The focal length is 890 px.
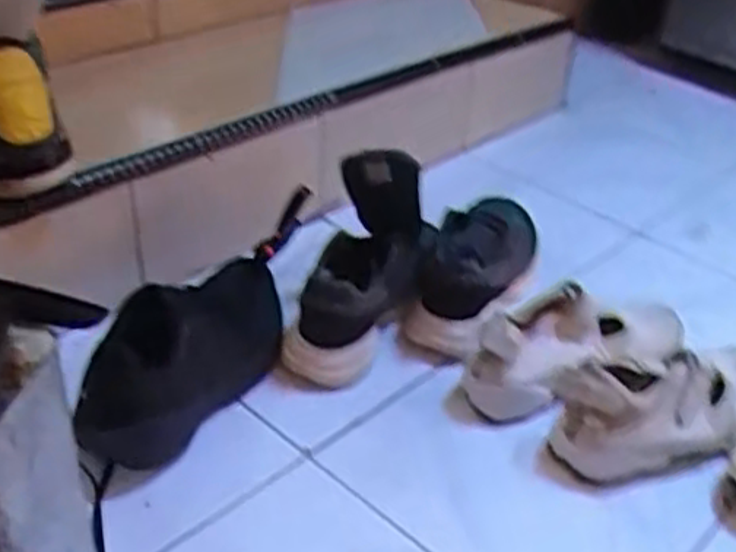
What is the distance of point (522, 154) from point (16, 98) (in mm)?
833

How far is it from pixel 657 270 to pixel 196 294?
0.60m

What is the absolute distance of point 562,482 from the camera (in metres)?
0.82

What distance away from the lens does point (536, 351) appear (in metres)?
0.93

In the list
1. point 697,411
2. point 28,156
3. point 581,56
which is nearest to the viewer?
point 28,156

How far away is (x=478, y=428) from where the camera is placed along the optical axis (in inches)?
34.29

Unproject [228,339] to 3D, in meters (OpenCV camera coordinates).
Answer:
(-0.131, 0.060, 0.834)

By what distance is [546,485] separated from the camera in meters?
0.81

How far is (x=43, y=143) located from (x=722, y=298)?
0.78 metres

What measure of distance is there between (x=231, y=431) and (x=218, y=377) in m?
0.06

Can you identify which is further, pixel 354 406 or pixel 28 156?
pixel 354 406

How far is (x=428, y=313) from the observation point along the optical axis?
0.93 m

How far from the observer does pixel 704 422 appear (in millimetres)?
840

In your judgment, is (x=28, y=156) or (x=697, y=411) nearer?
(x=28, y=156)

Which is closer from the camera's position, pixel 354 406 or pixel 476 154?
pixel 354 406

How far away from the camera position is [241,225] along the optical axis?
1.05 metres

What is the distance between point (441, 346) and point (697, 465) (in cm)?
27.1

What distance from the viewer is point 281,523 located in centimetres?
72.9

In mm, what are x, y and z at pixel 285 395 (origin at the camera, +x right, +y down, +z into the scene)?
(-80, 116, 865)

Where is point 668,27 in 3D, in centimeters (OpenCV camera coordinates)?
(56.9, -47.2, 168.6)

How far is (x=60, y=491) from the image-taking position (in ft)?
1.88

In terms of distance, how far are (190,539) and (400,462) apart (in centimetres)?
22.0

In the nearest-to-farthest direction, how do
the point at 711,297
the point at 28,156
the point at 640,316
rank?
the point at 28,156, the point at 640,316, the point at 711,297
